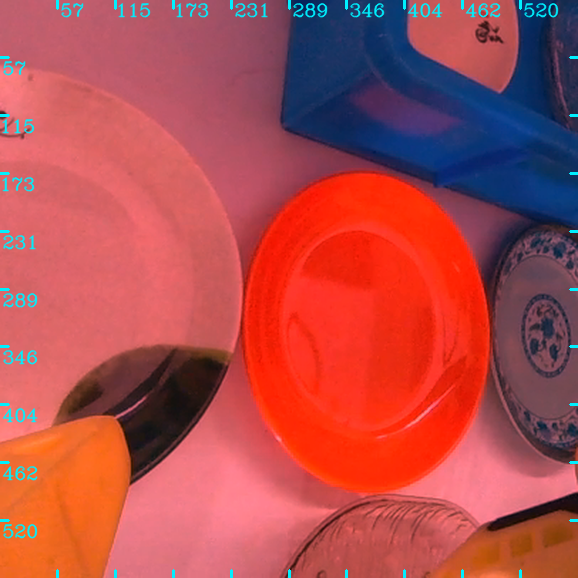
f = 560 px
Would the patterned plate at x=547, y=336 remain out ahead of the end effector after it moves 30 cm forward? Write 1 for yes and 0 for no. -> 0
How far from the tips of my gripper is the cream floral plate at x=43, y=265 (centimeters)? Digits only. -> 15.2
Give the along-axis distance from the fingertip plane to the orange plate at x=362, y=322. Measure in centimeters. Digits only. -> 16.0
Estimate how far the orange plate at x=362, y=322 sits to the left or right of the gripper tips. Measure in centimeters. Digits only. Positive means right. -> +0.7
